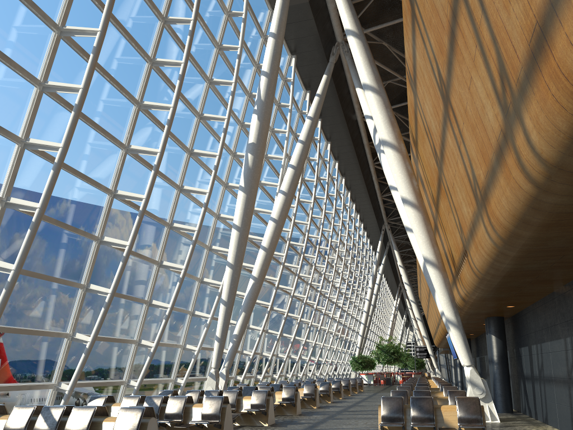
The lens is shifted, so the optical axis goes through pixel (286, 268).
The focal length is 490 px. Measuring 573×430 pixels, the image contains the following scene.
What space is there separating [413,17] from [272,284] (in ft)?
54.2

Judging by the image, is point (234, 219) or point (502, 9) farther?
point (234, 219)

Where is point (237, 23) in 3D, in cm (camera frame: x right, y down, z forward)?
(-155, -774, 1562)

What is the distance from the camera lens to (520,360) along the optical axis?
597 inches

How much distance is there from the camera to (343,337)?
4437cm

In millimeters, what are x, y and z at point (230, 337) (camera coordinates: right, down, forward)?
(-2251, 2800, 19945)

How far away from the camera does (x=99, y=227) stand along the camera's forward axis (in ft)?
36.9

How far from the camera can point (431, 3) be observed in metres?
6.44

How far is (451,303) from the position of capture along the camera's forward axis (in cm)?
1319

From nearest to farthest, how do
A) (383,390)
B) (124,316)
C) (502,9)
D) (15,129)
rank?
(502,9) → (15,129) → (124,316) → (383,390)

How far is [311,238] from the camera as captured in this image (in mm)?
28956

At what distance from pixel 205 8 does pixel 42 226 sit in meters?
8.00

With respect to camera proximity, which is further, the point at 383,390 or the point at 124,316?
the point at 383,390

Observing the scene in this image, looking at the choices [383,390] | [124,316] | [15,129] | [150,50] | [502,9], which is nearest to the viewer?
[502,9]

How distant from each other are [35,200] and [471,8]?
810 centimetres

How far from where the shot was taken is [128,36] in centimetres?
1088

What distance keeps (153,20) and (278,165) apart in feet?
33.5

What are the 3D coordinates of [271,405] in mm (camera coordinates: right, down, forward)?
(-387, 3574, 12874)

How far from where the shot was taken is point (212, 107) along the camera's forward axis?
15121 mm

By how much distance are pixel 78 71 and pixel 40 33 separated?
1.08 metres

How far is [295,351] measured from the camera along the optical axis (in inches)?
1192

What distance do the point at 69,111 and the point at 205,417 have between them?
262 inches

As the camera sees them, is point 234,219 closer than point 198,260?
Yes
